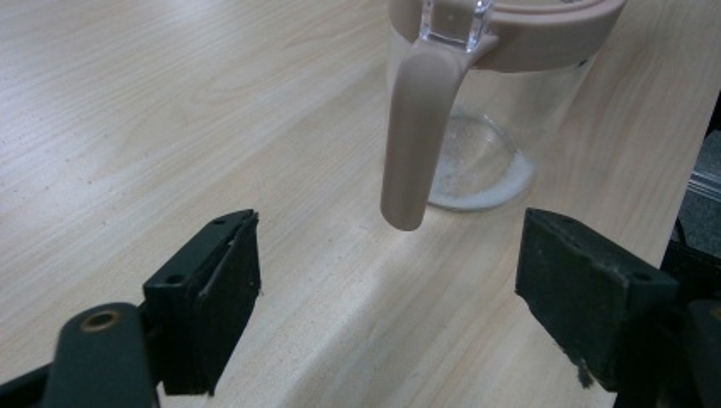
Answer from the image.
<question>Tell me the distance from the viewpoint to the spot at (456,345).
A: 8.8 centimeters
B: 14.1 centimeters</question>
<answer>B</answer>
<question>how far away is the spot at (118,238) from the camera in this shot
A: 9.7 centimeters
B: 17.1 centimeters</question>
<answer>B</answer>
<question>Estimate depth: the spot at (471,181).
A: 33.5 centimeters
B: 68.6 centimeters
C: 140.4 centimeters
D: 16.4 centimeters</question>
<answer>D</answer>
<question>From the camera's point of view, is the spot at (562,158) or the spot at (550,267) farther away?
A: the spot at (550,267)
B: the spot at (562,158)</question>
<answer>B</answer>
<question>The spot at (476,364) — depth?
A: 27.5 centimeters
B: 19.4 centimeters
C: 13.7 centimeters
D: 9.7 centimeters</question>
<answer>C</answer>
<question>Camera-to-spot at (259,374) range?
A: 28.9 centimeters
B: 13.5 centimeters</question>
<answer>B</answer>
